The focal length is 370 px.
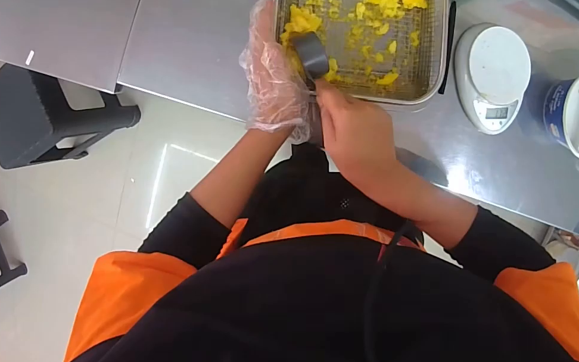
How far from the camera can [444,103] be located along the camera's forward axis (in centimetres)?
47.7

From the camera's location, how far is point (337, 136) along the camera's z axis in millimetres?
357

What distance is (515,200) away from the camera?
524mm

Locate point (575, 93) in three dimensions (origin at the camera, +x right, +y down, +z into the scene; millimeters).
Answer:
(441, -121, 424)

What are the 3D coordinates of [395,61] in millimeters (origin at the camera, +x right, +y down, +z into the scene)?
(144, -156, 459)

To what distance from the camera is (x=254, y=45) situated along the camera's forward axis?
37.5 centimetres

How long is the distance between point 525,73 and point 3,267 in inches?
82.78

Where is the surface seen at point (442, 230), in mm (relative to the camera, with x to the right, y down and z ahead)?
(153, 51, 344)

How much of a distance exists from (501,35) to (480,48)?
4.2 centimetres

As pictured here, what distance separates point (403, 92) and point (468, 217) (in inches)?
7.62

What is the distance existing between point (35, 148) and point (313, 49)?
91.7 cm

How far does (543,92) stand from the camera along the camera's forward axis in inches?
18.56

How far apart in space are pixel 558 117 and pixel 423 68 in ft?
0.773

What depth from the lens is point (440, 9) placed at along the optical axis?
1.282 feet

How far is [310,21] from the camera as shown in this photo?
0.422 m

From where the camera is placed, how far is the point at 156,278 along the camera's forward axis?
0.317m

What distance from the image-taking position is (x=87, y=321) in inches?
10.84
